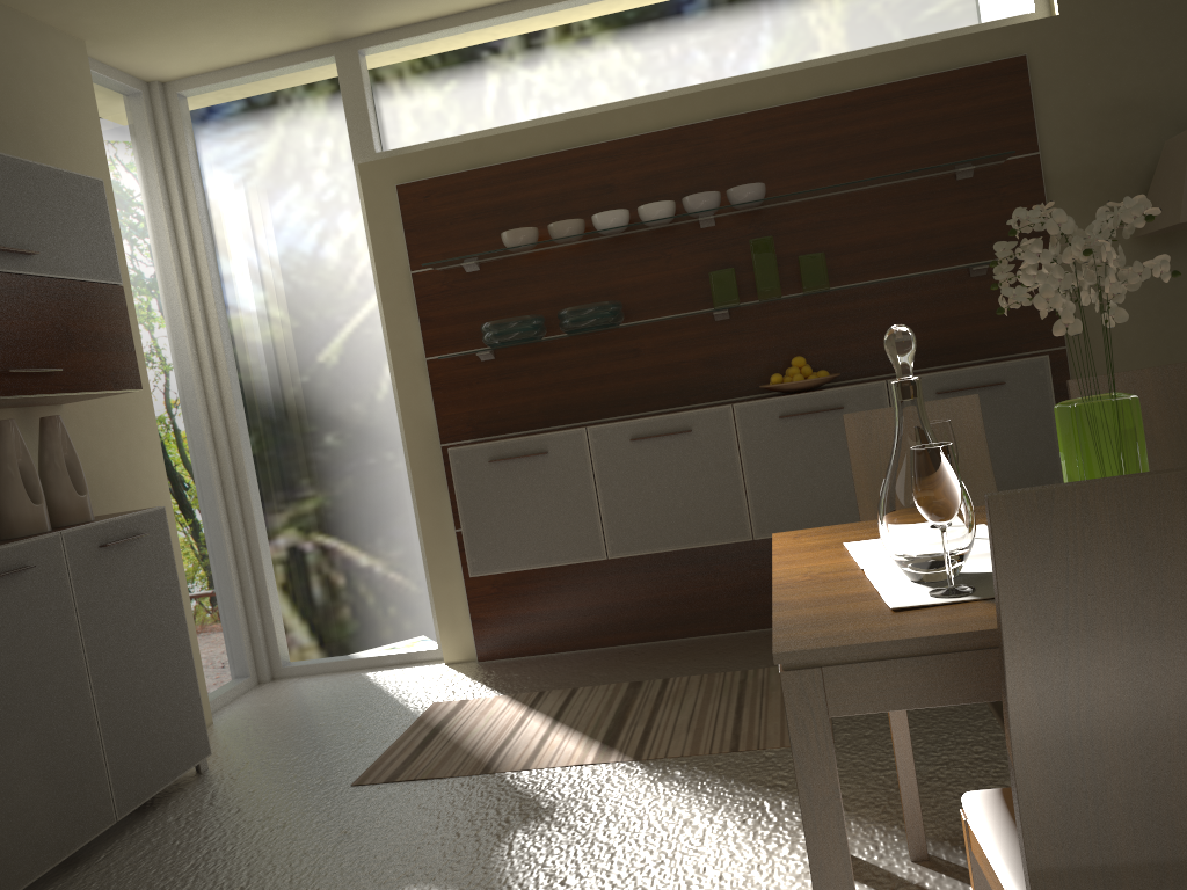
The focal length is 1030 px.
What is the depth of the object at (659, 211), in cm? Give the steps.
Edges: (638, 214), (676, 207)
Physical span ≈ 16.3 cm
Span in the image = sqrt((676 - 638)^2 + (214 - 207)^2) = 39 px
Depth = focal length * physical span / span in the image = 1030 * 16.3 / 39 = 430.5 cm
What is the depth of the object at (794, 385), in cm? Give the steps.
Edges: (759, 388), (837, 375)
Physical span ≈ 32.9 cm
Span in the image = sqrt((837 - 759)^2 + (388 - 375)^2) = 79 px
Depth = focal length * physical span / span in the image = 1030 * 32.9 / 79 = 428.9 cm
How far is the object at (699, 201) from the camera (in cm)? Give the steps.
Edges: (682, 205), (721, 198)
Physical span ≈ 16.4 cm
Span in the image = sqrt((721 - 682)^2 + (205 - 198)^2) = 40 px
Depth = focal length * physical span / span in the image = 1030 * 16.4 / 40 = 422.3 cm
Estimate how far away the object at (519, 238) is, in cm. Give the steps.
Edges: (501, 239), (538, 233)
Physical span ≈ 16.1 cm
Span in the image = sqrt((538 - 501)^2 + (239 - 233)^2) = 37 px
Depth = focal length * physical span / span in the image = 1030 * 16.1 / 37 = 448.2 cm
